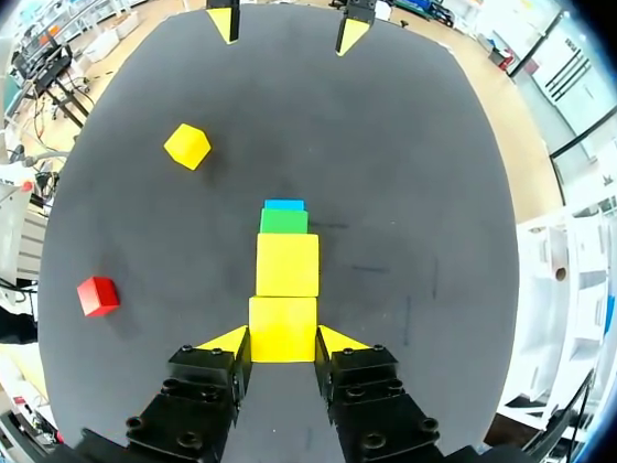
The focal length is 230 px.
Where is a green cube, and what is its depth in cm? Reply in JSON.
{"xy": [278, 222], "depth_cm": 14.1}
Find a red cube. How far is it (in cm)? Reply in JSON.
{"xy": [97, 291], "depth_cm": 15.6}
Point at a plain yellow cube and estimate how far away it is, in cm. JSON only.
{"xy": [187, 144], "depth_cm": 18.4}
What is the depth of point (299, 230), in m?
0.140
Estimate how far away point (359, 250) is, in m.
0.203
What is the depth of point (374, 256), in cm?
20.2
